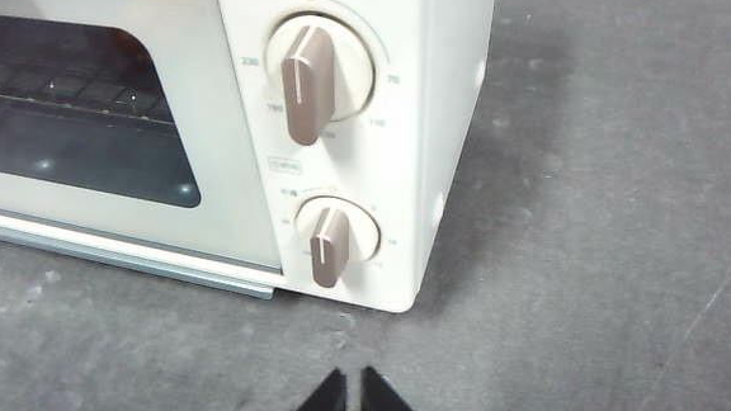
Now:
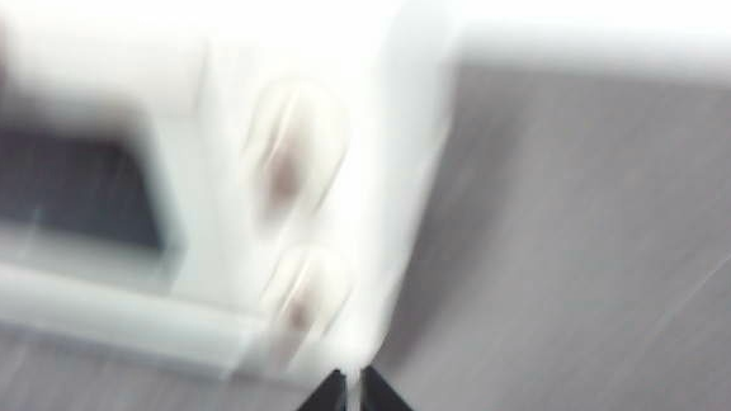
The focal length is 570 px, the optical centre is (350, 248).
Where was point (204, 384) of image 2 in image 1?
[226, 334]
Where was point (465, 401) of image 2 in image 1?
[508, 358]
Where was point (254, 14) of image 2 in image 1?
out of view
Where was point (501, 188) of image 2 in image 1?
[552, 122]
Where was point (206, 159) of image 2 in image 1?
[217, 82]
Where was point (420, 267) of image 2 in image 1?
[460, 209]
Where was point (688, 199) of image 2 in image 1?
out of view
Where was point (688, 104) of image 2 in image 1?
out of view
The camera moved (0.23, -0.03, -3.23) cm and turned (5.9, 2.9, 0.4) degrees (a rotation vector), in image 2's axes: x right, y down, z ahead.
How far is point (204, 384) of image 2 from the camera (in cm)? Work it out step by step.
Match in image 1: (226, 334)
Lens distortion: small
Without the rotation = (226, 334) rotated by (-5.9, -2.9, -0.4) degrees = (193, 398)
Shift in y = 398 − 384 = 14 px
Pixels from centre = 398 − 248 = 150 px
Depth = (focal length × move down − pixels from centre × move ahead) ÷ shift = (570 × (-0.03) − 150 × (-3.23)) ÷ 14 = (-17.1 − (-484.5)) ÷ 14 = 467.4 ÷ 14 = 33.4 cm
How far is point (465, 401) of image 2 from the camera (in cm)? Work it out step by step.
Match in image 1: (508, 358)
Lens distortion: small
Without the rotation = (508, 358) rotated by (-5.9, -2.9, -0.4) degrees = (482, 417)
Shift in x = 482 − 465 = 17 px
Pixels from centre = 482 − 350 = 132 px
Depth = (focal length × move right − pixels from centre × move ahead) ÷ shift = (570 × 0.23 − 132 × (-3.23)) ÷ 17 = (131.1 − (-426.36)) ÷ 17 = 557.46 ÷ 17 = 32.8 cm
